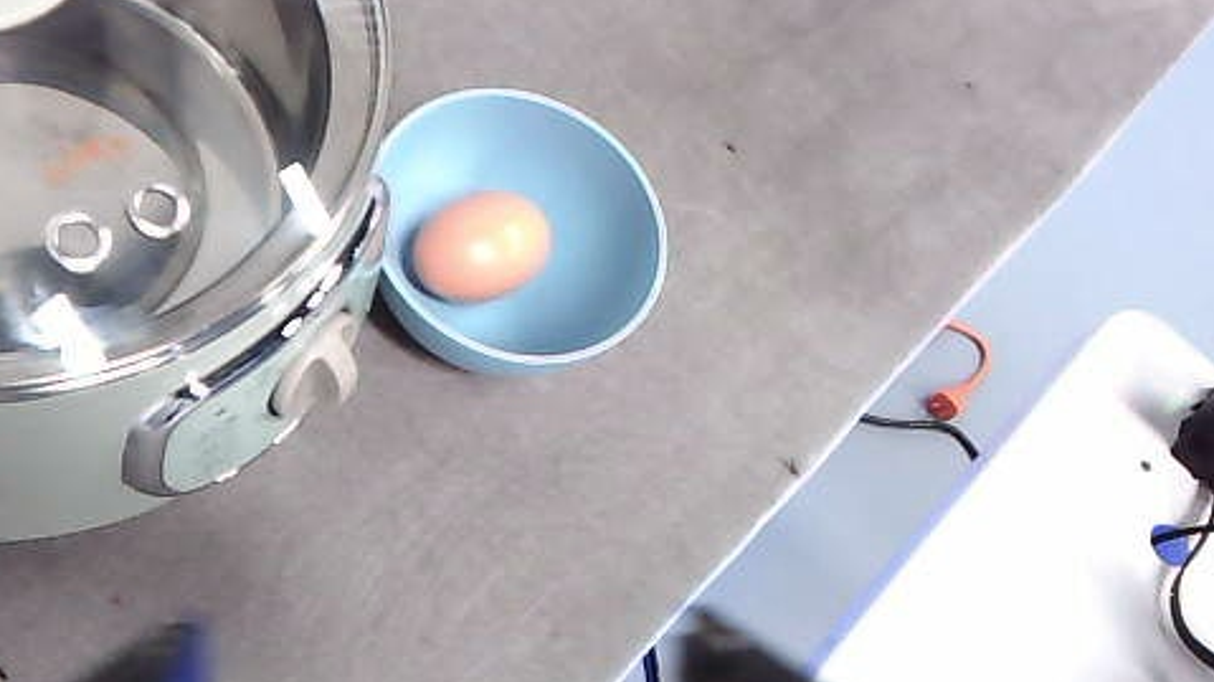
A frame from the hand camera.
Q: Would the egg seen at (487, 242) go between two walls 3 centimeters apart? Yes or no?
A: No.
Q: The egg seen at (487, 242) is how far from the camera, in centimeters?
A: 44.9 centimeters.
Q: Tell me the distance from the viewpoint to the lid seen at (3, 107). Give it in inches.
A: 16.8 inches.
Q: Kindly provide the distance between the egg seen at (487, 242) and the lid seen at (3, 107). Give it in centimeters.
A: 18.7 centimeters.
